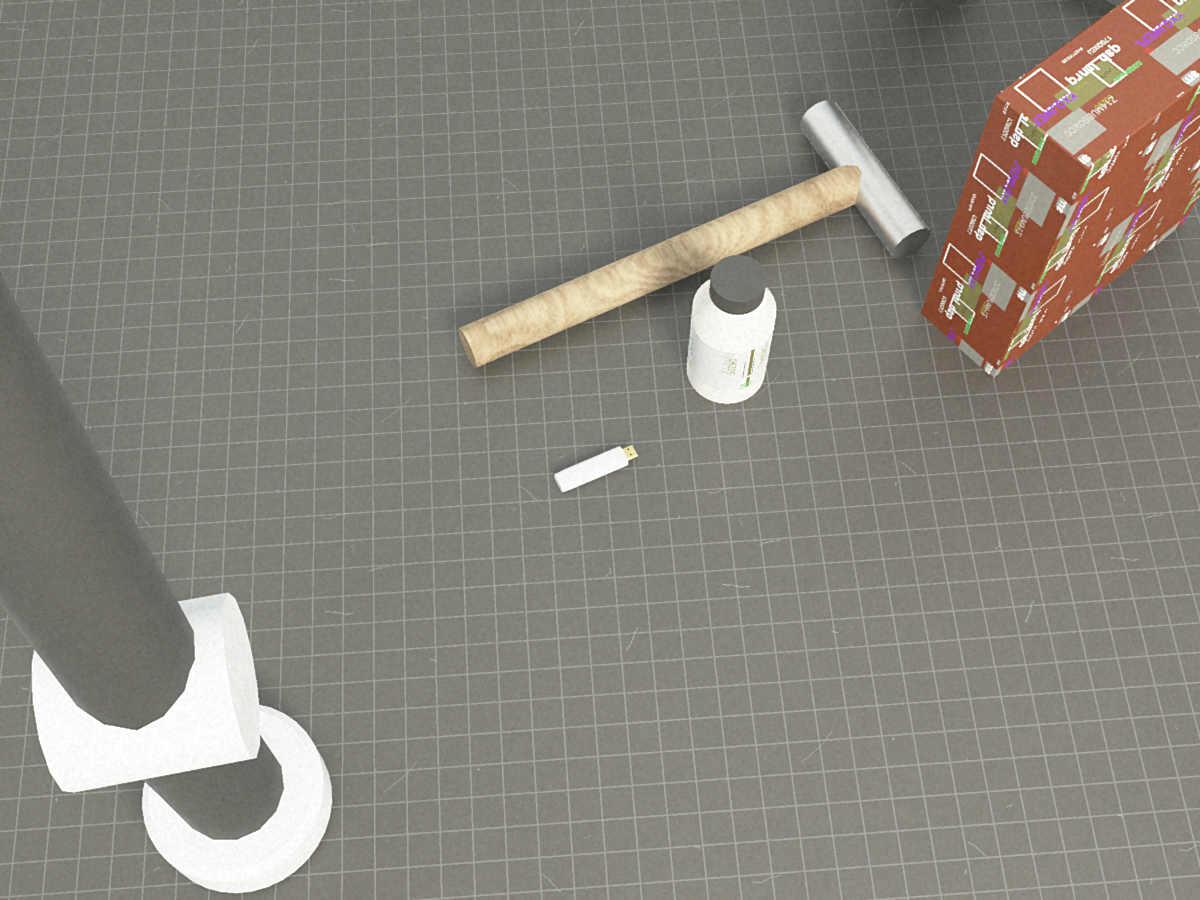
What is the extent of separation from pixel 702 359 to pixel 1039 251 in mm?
190

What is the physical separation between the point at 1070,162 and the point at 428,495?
383 millimetres

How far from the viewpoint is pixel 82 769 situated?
0.587 meters

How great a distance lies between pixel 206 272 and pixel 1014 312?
0.477 m

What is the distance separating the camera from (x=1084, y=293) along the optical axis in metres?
0.895

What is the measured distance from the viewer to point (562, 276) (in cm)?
92.5

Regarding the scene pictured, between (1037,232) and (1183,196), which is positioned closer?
(1037,232)

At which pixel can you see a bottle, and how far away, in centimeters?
(731, 331), 82.2 centimeters

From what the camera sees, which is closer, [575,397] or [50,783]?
[50,783]

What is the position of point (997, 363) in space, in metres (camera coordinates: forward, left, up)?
(0.878, -0.229, 0.050)

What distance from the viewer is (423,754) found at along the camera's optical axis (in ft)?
2.592

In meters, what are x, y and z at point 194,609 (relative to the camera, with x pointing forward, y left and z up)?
(0.602, 0.160, -0.063)

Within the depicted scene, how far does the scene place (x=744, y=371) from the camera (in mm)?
854

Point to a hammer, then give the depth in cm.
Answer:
(718,241), 90.8 cm

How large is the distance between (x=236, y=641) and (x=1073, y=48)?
0.488 metres

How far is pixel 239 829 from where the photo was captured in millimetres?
724

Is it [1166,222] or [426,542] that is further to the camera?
[1166,222]

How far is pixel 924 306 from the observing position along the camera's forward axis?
90.4 centimetres

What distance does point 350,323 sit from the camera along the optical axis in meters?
0.910
